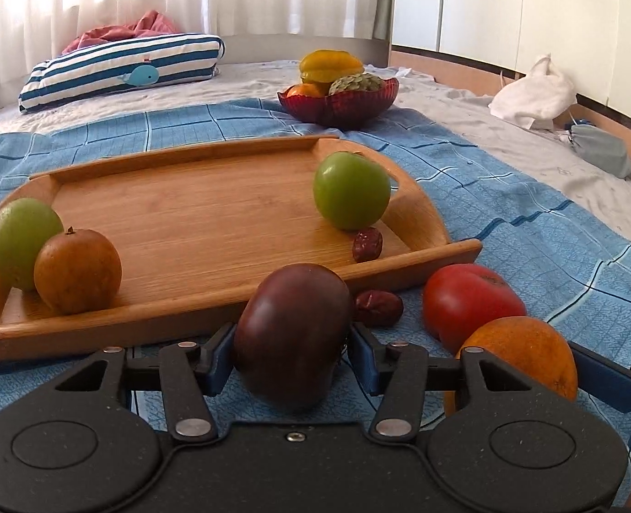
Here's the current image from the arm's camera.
true distance the spot at (136,59) to the spot at (67,113): 11.6 inches
the spot at (326,383) vs the spot at (368,193) closest: The spot at (326,383)
the spot at (38,164) distance from lens: 13.7 inches
depth to the spot at (417,62): 53.1 inches
nearer the camera, the spot at (67,113) or the spot at (136,59): The spot at (67,113)
the spot at (105,142) depth from viewpoint: 16.5 inches
